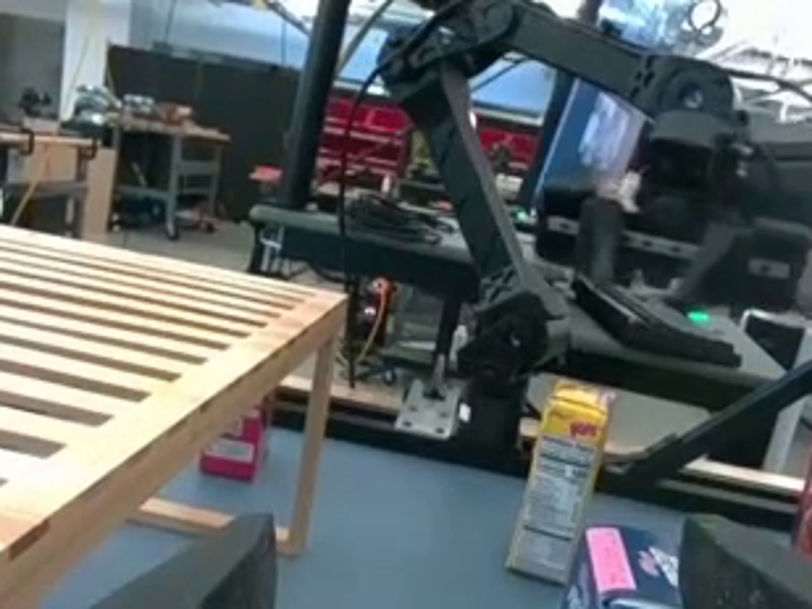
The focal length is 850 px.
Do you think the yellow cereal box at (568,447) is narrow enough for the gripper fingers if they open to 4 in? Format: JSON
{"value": true}

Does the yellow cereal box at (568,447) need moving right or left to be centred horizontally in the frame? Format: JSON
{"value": "left"}

